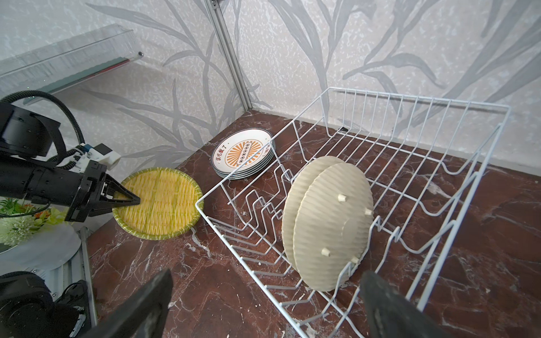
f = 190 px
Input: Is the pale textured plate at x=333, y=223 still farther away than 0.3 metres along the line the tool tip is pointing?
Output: no
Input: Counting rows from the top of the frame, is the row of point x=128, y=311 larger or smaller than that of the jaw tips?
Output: larger
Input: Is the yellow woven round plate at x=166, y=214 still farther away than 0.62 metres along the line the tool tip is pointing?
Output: no
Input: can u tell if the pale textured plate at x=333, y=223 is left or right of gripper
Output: right
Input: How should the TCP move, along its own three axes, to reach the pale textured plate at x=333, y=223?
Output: right 90 millimetres, down 83 millimetres, forward 134 millimetres
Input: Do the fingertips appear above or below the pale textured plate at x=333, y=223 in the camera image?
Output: below
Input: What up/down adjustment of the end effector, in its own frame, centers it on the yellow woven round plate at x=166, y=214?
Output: down 182 millimetres
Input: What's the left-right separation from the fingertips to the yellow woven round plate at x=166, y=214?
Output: left 221 millimetres
